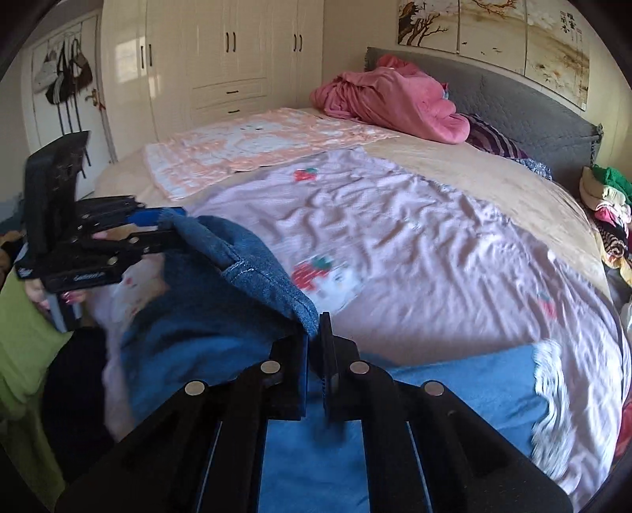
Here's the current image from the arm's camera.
Does the photo show a lilac sheet? Reply YES or NO. YES
How much distance separates the camera from the white wardrobe at (x=221, y=67)? No need to be exact. 156 cm
